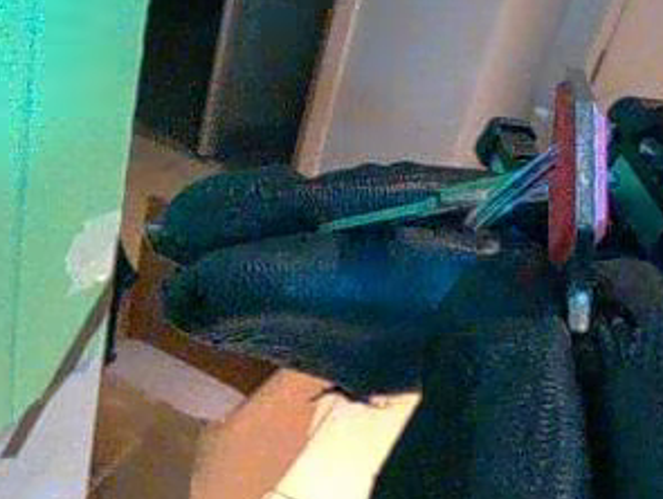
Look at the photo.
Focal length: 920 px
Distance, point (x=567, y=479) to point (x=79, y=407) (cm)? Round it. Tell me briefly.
52 cm or so.
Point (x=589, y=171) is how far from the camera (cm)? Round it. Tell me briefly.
Roughly 10 cm.
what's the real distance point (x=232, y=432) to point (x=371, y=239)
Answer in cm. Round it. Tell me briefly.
Close to 82 cm.
